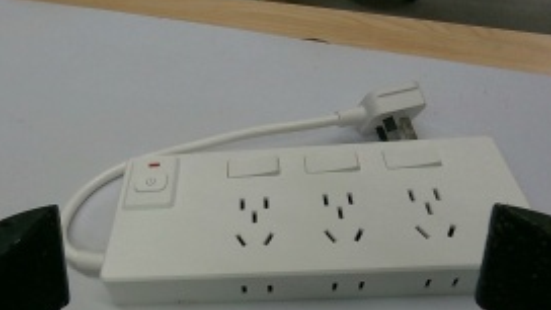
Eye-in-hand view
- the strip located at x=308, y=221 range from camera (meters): 0.222
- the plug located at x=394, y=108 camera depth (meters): 0.264
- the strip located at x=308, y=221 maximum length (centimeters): 25.3
